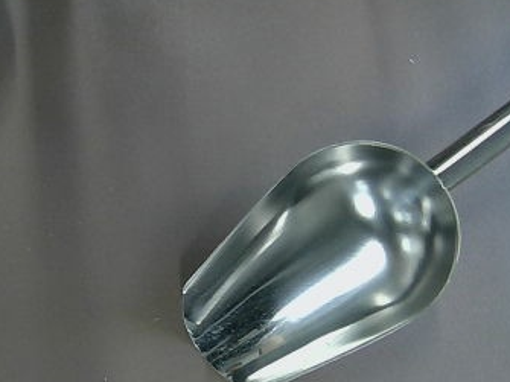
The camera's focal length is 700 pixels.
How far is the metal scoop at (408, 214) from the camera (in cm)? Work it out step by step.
Actual span ≈ 8.2 cm
Endpoints: (342, 144), (454, 264)
Apparent span = √((454 - 342)² + (264 - 144)²) = 164 px
Distance = focal length · actual span / apparent span = 700 · 8.2 / 164 = 35.0 cm
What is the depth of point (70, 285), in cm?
39.3
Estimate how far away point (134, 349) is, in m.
0.390
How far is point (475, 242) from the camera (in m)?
0.388
